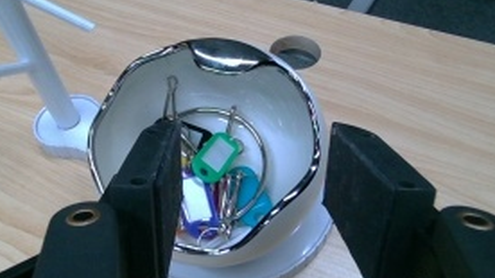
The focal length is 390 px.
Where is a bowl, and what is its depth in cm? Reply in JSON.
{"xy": [269, 144], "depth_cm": 27.6}
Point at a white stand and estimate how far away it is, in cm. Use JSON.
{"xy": [67, 115], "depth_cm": 31.6}
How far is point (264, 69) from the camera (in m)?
0.217
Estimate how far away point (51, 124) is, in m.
0.329
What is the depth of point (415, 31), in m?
0.385
